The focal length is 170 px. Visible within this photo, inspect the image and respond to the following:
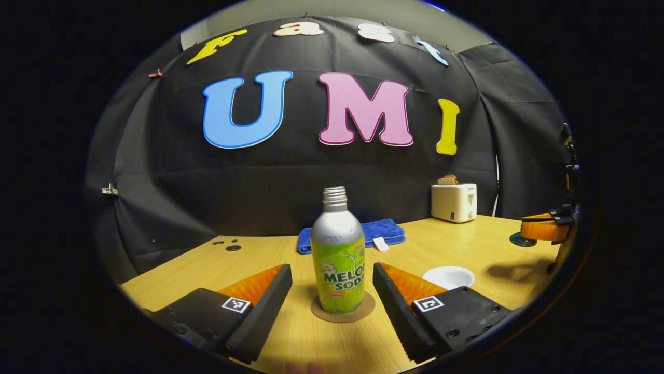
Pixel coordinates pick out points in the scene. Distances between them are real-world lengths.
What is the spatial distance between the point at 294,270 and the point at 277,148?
14.19 inches

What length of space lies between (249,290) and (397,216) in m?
0.534

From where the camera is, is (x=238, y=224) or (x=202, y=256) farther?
(x=238, y=224)

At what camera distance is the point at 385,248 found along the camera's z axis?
34.3 centimetres

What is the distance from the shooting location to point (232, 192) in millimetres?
440

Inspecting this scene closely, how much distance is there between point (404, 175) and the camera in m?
0.519

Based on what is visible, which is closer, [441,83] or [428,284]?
[428,284]

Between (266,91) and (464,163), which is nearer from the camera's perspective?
(266,91)

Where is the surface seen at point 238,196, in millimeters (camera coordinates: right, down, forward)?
(-277, 18, 446)

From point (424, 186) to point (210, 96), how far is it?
849 mm

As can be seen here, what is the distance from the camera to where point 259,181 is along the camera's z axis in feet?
1.475

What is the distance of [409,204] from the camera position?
53.6 cm

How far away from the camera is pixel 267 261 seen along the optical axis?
314 mm

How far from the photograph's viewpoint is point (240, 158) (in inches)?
16.86

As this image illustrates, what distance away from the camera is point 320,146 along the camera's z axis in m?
0.462

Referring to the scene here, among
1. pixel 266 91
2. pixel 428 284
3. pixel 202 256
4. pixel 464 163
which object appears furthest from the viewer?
pixel 464 163

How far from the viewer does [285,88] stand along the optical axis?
41.5cm

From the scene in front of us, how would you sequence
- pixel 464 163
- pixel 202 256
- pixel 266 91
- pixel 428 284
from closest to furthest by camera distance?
pixel 428 284 < pixel 202 256 < pixel 266 91 < pixel 464 163

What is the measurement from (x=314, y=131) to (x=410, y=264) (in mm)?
446

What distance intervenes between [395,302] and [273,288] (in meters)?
0.079

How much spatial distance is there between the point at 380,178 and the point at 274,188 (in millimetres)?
325

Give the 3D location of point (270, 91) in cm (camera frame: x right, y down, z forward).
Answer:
(-19.0, -35.4, 40.6)

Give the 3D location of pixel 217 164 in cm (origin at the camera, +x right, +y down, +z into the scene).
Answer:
(-34.8, -9.0, 41.8)
